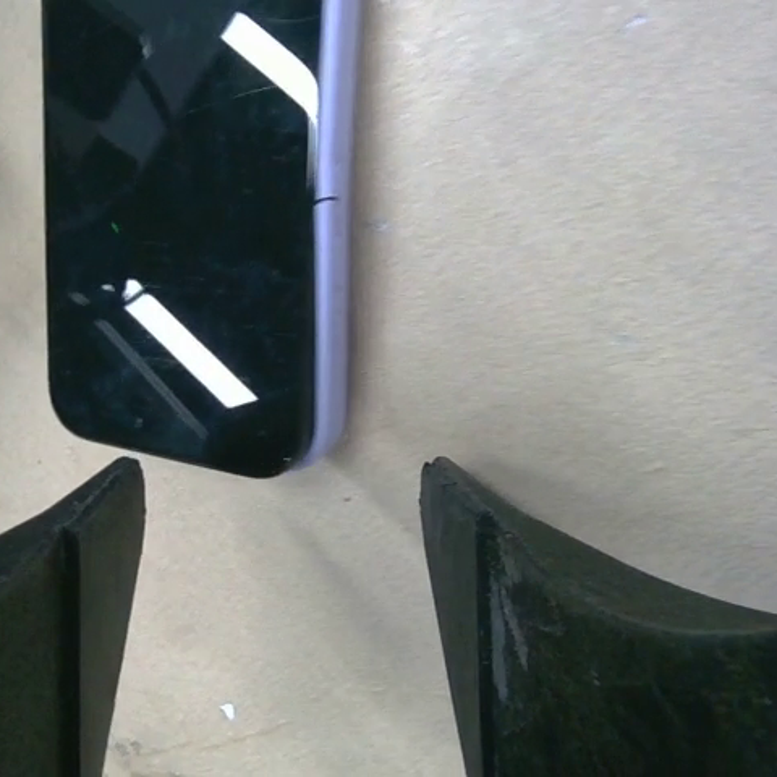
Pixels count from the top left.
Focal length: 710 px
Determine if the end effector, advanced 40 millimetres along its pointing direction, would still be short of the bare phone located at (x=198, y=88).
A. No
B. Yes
B.
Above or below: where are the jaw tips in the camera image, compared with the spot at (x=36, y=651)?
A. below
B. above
B.
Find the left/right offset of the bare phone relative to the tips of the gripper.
Left by 17 millimetres.
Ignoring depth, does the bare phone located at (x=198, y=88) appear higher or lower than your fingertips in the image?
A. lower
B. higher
B.
